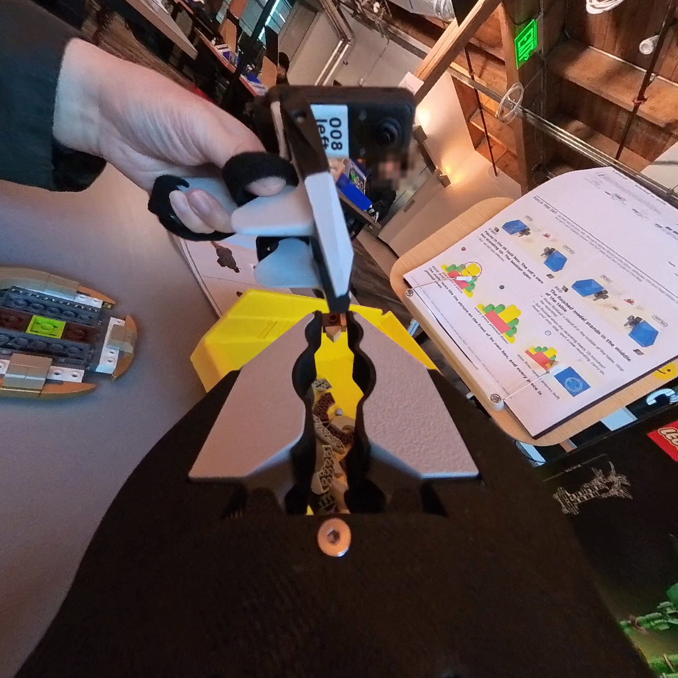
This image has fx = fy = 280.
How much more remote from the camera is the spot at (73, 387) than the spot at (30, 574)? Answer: Around 49 millimeters.
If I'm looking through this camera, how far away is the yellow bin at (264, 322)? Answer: Around 249 millimeters.
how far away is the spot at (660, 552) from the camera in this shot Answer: Around 205 millimeters.
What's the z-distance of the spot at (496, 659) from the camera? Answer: Around 38 millimeters.
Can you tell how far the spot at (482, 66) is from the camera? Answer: Around 4208 millimeters.
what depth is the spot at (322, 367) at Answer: Around 397 millimeters.
